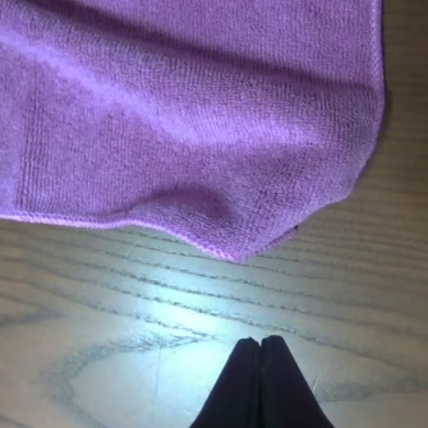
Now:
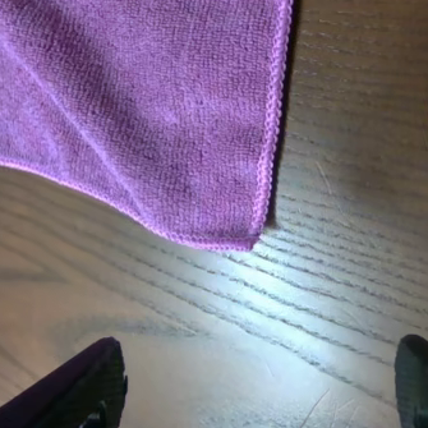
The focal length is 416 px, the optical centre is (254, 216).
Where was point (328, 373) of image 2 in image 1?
[324, 345]
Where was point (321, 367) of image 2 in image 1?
[317, 341]
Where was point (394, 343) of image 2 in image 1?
[372, 306]
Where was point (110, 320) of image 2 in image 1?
[114, 344]
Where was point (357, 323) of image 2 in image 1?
[342, 296]
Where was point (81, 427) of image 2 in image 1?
on the gripper
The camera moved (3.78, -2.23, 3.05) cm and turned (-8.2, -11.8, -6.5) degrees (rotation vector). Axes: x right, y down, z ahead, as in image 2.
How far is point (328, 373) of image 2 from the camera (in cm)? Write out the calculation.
Same point in image 1: (324, 345)
Lens distortion: small
Without the rotation = (324, 345) rotated by (8.2, 11.8, 6.5) degrees = (400, 299)
Parallax in y = 299 - 373 = -74 px
Pixels from centre = 299 - 216 = 83 px
Depth = (focal length × move down - pixels from centre × move ahead) / parallax = (416 × (-2.23) - 83 × 3.05) / (-74) = (-927.68 - 253.15) / (-74) = -1180.83 / (-74) = 16.0 cm
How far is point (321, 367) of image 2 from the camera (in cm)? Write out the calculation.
Same point in image 1: (317, 341)
Lens distortion: small
Without the rotation = (317, 341) rotated by (8.2, 11.8, 6.5) degrees = (393, 294)
Parallax in y = 294 - 367 = -73 px
Pixels from centre = 294 - 216 = 78 px
Depth = (focal length × move down - pixels from centre × move ahead) / parallax = (416 × (-2.23) - 78 × 3.05) / (-73) = (-927.68 - 237.9) / (-73) = -1165.58 / (-73) = 16.0 cm
